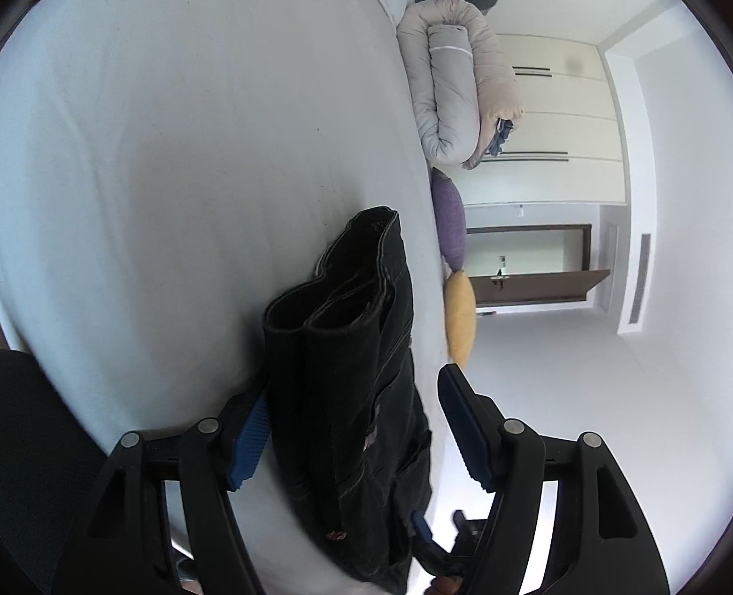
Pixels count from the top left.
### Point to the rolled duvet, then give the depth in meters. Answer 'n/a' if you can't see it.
(459,80), 0.82 m

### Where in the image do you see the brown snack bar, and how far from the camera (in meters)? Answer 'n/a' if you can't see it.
n/a

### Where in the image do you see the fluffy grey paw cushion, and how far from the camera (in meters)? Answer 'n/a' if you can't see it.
n/a

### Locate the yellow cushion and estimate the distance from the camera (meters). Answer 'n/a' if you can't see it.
(461,315), 1.23 m

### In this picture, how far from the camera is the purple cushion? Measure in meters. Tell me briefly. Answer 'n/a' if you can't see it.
Along the camera's viewing axis, the purple cushion is 1.27 m out.

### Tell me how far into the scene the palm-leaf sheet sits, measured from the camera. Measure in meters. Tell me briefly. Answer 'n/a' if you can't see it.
n/a

